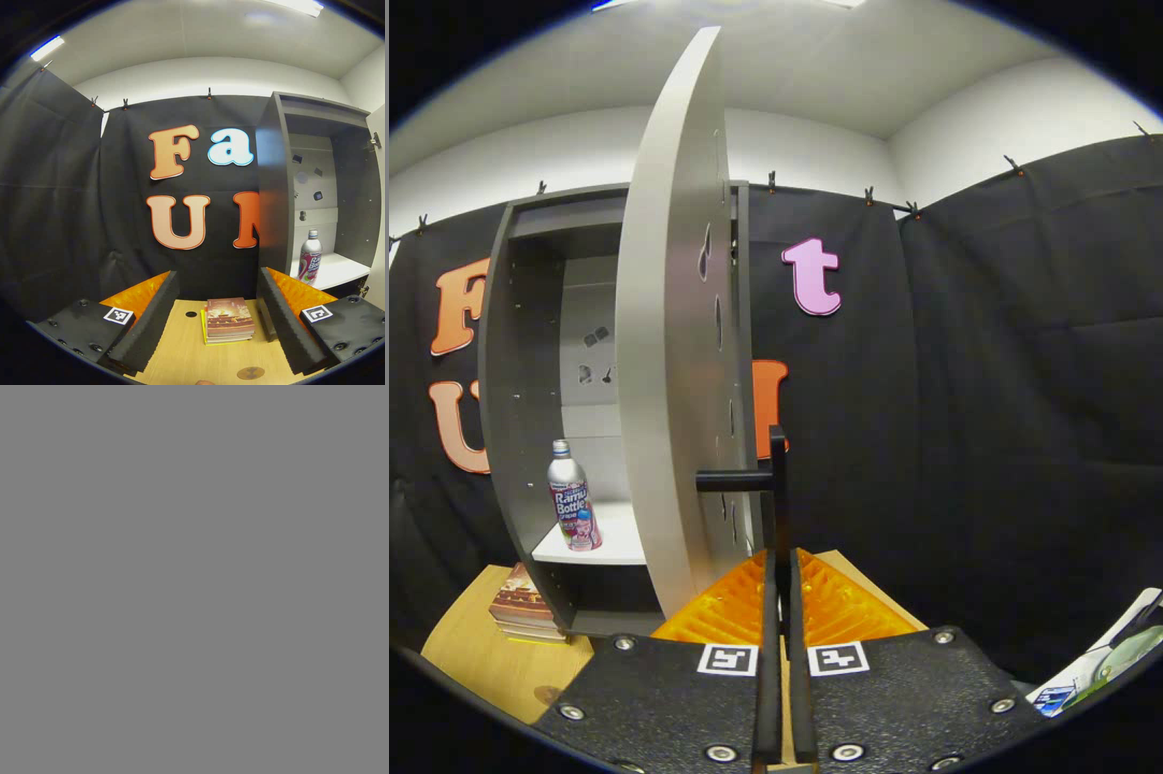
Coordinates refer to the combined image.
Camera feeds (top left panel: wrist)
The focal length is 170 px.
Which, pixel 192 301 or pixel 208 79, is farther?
pixel 208 79

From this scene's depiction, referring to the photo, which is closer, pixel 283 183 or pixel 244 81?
pixel 283 183

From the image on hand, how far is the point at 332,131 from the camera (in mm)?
491

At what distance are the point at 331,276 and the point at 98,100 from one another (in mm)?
1678

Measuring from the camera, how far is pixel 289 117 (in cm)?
41.7

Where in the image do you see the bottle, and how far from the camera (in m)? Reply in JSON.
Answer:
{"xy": [309, 257], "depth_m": 0.355}

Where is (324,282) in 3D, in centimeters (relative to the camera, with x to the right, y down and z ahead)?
(38.9, 31.8, 33.2)

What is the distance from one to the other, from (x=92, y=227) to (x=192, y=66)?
5.185ft

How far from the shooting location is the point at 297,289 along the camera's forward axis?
3.54 inches

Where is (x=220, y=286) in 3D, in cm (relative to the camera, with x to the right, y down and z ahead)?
(13.5, 58.2, 79.4)

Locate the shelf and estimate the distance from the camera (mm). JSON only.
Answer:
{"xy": [338, 270], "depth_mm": 374}

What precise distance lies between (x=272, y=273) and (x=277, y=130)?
0.411m

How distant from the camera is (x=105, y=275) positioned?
2.511 feet

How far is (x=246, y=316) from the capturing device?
0.476 meters

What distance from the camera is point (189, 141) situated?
0.897 m

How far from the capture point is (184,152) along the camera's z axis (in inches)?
35.06

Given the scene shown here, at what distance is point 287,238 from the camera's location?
350mm

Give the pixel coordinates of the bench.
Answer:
(180,353)

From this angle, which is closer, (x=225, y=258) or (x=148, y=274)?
(x=225, y=258)

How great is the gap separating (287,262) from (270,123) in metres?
0.447
